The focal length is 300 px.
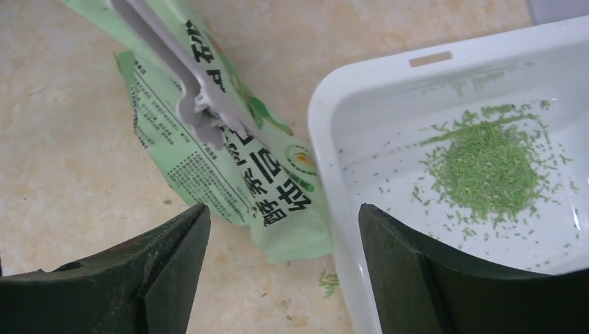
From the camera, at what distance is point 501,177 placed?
38.8 centimetres

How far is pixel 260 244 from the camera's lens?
0.809ft

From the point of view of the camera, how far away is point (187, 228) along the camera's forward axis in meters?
0.12

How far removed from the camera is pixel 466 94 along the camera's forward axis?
38.1 cm

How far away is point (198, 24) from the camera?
0.647ft

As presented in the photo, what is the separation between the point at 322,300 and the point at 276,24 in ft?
1.10

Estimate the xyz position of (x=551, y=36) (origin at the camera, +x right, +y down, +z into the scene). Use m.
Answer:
(0.218, -0.112, 0.252)

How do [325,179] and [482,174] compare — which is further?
[482,174]

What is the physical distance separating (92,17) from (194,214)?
15.7 centimetres

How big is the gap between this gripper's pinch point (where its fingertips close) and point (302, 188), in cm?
7.4

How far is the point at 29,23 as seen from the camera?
324 millimetres

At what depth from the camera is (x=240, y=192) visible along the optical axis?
280 millimetres

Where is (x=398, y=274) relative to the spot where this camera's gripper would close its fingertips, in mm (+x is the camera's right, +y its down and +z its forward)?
(38, 14, -50)

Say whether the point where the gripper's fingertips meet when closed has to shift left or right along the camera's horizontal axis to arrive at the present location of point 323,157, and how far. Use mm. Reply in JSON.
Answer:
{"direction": "right", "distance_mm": 24}

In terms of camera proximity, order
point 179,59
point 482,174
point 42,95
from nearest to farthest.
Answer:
point 179,59 < point 42,95 < point 482,174

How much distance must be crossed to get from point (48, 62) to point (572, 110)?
65.0cm

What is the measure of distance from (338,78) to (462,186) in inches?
10.22

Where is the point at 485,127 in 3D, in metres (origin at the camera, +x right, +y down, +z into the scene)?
(0.254, -0.055, 0.396)

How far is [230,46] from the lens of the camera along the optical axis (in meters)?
0.36

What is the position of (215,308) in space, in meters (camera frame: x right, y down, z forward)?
(-0.086, 0.151, 0.324)

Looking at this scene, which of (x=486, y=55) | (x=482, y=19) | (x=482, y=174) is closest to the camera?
(x=486, y=55)

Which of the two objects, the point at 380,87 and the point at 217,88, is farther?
the point at 380,87

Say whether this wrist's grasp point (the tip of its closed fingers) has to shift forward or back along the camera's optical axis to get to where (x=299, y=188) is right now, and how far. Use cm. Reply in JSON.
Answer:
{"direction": "forward", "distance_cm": 7.1}

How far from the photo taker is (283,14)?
1.218ft

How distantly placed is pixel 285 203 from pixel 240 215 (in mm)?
75

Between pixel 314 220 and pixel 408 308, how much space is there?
14.2cm
